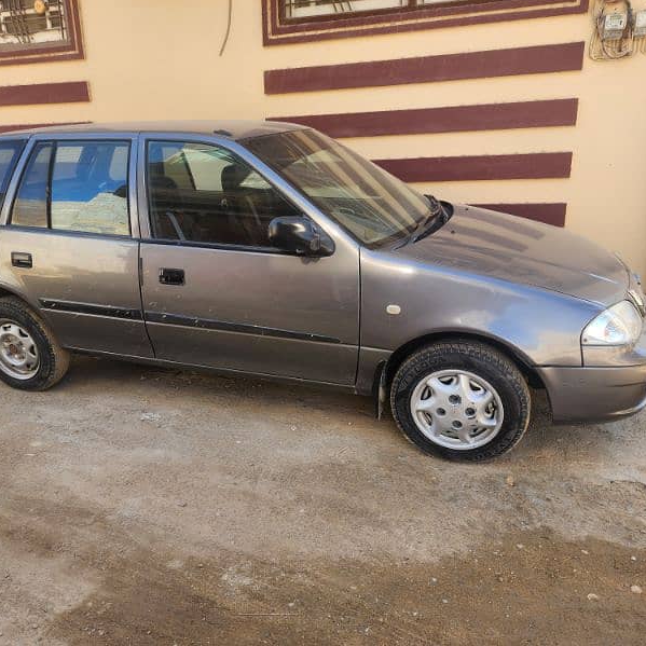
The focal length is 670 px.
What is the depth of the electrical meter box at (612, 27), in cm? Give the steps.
Edges: (614, 12), (614, 40)
True span ≈ 20.6 cm
Apparent span = 40 − 12 = 28 px
Distance from the camera = focal length × true span / apparent span = 670 × 20.6 / 28 = 492.9 cm
